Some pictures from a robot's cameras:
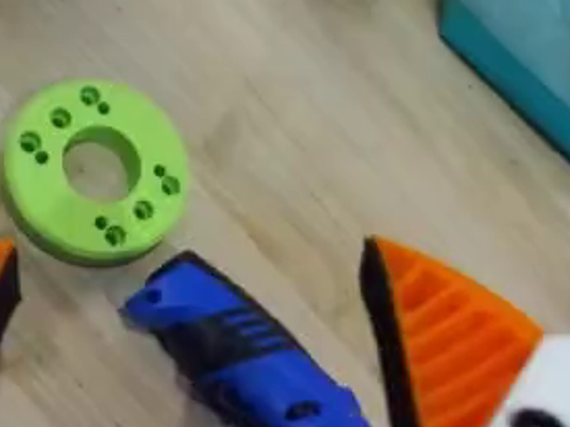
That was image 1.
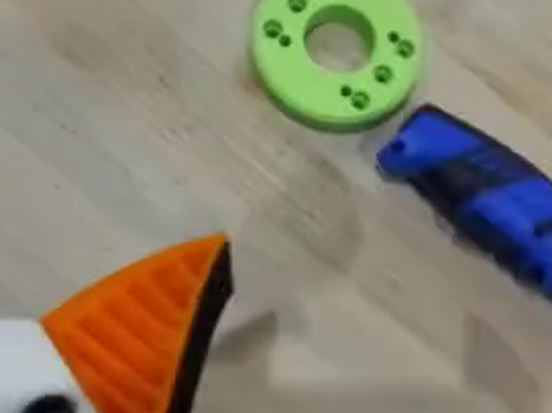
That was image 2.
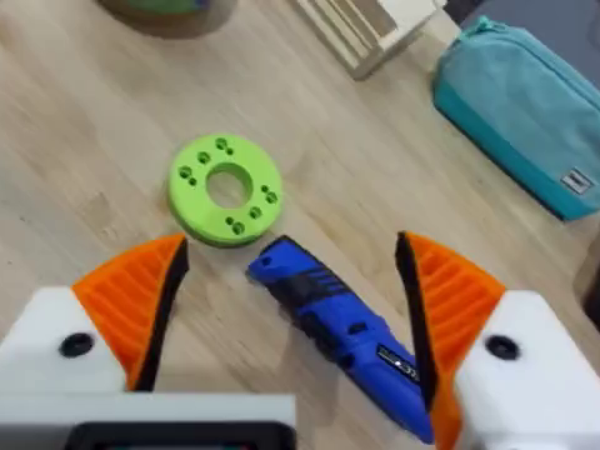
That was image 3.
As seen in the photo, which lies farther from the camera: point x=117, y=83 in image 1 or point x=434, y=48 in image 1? point x=434, y=48 in image 1
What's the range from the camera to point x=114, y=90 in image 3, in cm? 35.3 cm
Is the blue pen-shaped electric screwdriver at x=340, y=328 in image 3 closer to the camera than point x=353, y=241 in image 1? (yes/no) yes
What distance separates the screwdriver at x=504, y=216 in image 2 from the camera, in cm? 35.0 cm
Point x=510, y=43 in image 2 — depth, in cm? 41.1 cm
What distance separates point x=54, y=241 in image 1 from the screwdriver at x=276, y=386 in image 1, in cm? 11.7 cm
